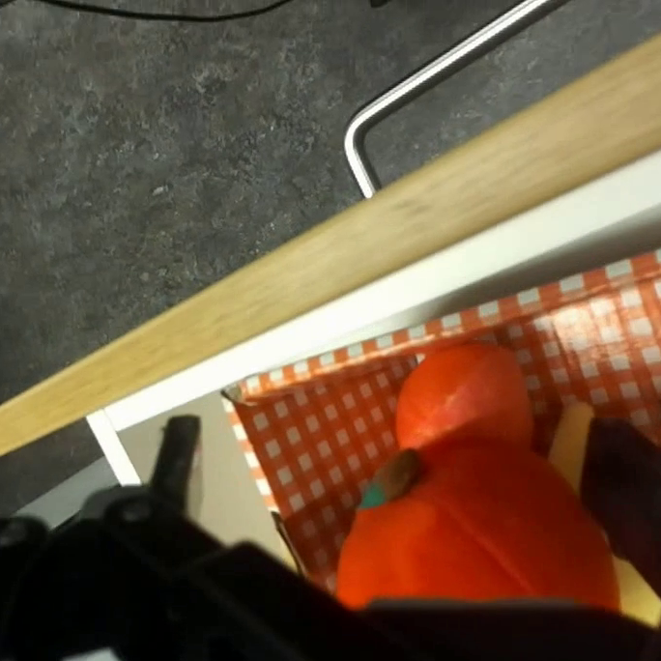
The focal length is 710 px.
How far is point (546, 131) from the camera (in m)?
0.14
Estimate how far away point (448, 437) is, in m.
0.23
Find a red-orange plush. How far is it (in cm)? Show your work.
Pixel: (462, 392)
Endpoints: (398, 396), (527, 394)
Size in pixels = sqrt((527 - 398)^2 + (396 - 394)^2) = 129 px
Real size: about 4.3 cm
Depth = focal length * real size / size in pixels = 710 * 4.3 / 129 = 23.7 cm
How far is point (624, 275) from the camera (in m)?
0.16
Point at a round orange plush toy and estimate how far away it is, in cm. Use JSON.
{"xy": [474, 528], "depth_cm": 18.4}
